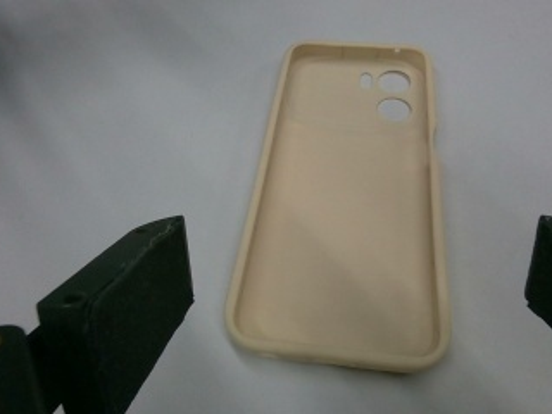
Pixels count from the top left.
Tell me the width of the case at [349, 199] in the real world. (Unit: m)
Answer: 0.082 metres.
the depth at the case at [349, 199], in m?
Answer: 0.169 metres.
